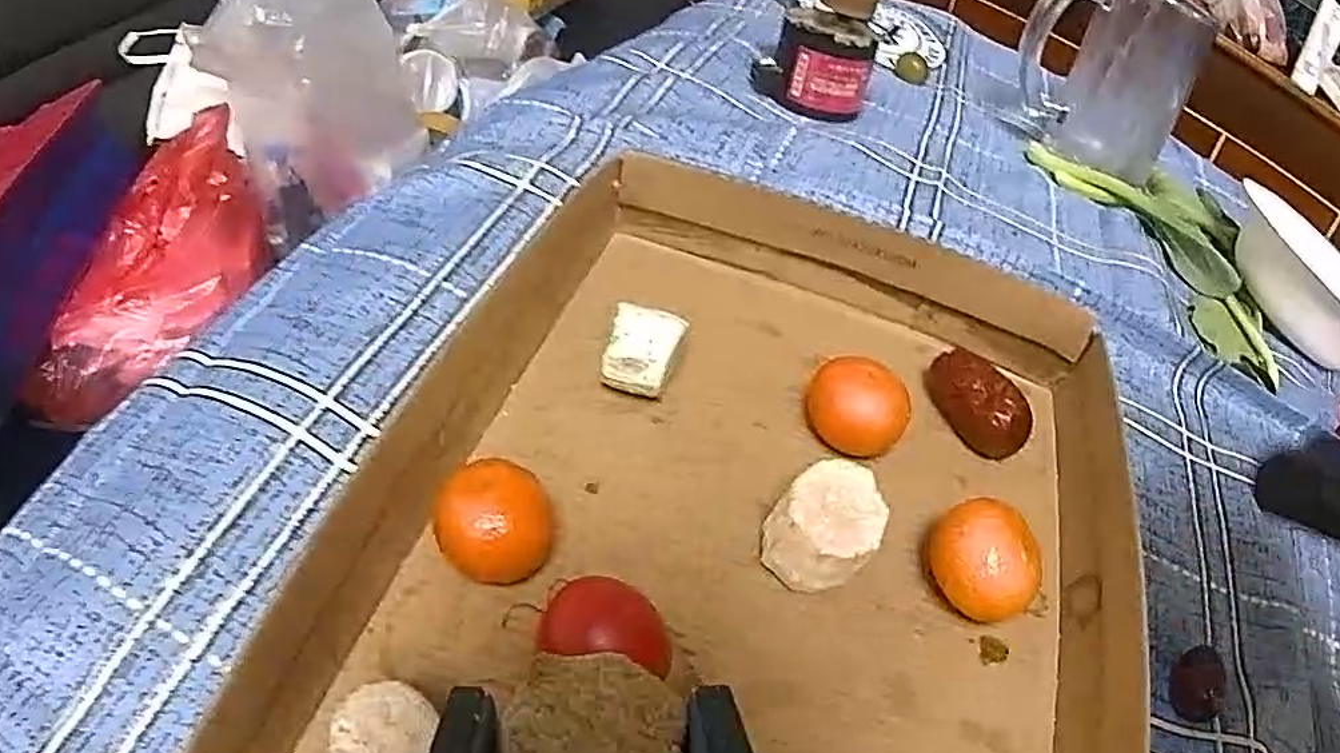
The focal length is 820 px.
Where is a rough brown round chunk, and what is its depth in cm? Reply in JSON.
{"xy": [593, 746], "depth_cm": 10.7}
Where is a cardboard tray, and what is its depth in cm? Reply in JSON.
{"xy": [1117, 533], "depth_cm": 21.7}
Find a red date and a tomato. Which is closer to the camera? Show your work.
Red date: pixel (980, 402), depth ≈ 25.7 cm
Tomato: pixel (603, 620), depth ≈ 18.4 cm
Comparison: 18.4 < 25.7
Closer to the camera: tomato
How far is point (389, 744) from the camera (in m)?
0.157
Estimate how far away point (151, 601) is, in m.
0.192
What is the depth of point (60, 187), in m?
0.516
